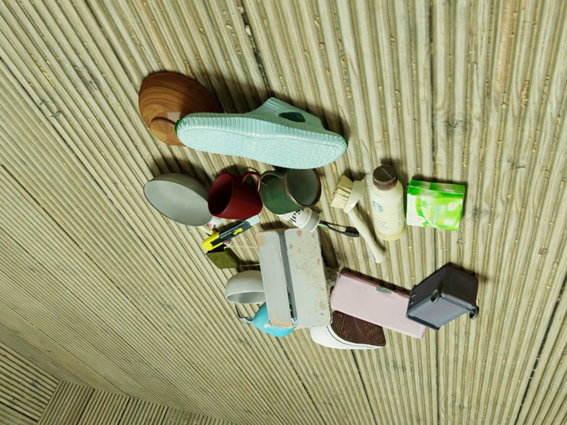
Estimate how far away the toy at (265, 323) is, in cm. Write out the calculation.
Opposite edges: (236, 307), (289, 334)
Actual span across the view ≈ 14.7 cm
Apparent span = √((289 − 236)² + (334 − 307)²) = 59 px
Focal length ≈ 560 px
Depth = focal length × actual span ÷ apparent span = 560 × 14.7 ÷ 59 = 139.5 cm
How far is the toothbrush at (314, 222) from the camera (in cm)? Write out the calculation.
Opposite edges: (278, 215), (358, 236)
Actual span across the view ≈ 16.9 cm
Apparent span = √((358 − 278)² + (236 − 215)²) = 83 px
Depth = focal length × actual span ÷ apparent span = 560 × 16.9 ÷ 83 = 114.0 cm
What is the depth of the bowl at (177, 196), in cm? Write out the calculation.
Opposite edges: (145, 183), (212, 217)
Actual span across the view ≈ 15.2 cm
Apparent span = √((212 − 145)² + (217 − 183)²) = 75 px
Depth = focal length × actual span ÷ apparent span = 560 × 15.2 ÷ 75 = 113.5 cm
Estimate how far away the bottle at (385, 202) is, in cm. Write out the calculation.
Opposite edges: (381, 165), (393, 241)
Actual span across the view ≈ 13.5 cm
Apparent span = √((393 − 381)² + (241 − 165)²) = 77 px
Depth = focal length × actual span ÷ apparent span = 560 × 13.5 ÷ 77 = 98.2 cm
